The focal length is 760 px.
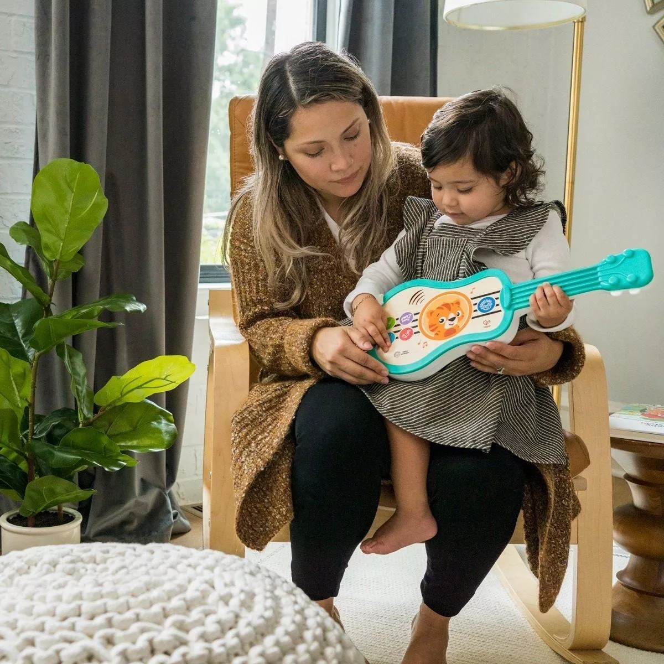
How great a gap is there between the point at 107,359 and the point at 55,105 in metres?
0.58

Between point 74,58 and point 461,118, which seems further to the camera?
point 74,58

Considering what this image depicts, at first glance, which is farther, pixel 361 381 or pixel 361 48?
pixel 361 48

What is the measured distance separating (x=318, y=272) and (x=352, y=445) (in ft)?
1.27

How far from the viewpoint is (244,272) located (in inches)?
52.2

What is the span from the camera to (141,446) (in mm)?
1444

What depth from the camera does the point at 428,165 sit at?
121 centimetres

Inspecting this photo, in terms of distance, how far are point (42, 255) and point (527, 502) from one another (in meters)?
0.97

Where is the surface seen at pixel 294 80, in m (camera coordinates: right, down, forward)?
(-0.06, -0.41, 1.25)

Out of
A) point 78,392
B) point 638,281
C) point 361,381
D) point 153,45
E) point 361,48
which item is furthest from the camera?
point 361,48

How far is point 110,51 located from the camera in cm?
170

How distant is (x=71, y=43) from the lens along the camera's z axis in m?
1.67

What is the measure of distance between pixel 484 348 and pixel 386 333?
16 cm

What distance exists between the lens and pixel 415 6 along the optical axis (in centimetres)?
211

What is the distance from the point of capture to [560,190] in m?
2.47

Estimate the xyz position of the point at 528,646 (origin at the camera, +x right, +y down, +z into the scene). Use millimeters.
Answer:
(363, 581, 1408)

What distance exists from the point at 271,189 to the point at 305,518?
0.58 metres

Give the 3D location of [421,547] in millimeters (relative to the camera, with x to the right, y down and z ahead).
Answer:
(220, 531, 1881)

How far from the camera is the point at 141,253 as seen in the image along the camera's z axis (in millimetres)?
1794

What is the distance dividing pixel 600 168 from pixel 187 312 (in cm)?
136

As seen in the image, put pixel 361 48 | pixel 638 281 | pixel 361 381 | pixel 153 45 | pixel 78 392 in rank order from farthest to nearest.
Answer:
pixel 361 48 > pixel 153 45 > pixel 78 392 > pixel 361 381 > pixel 638 281

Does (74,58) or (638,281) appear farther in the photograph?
(74,58)

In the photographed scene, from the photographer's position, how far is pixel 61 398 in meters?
1.75
